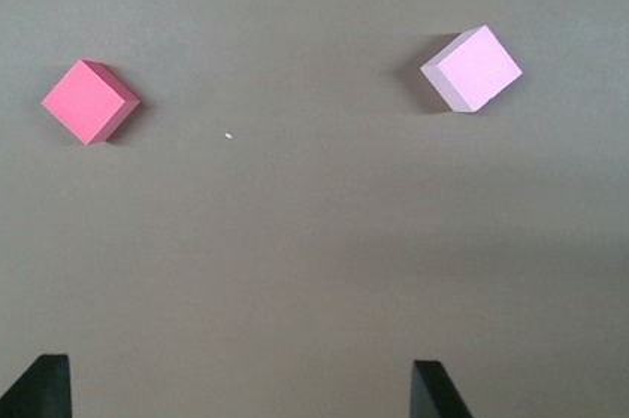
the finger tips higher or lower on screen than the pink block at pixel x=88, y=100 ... lower
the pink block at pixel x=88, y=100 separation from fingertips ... 450 mm
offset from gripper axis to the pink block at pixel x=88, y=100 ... 173 mm to the left, then 95 mm up
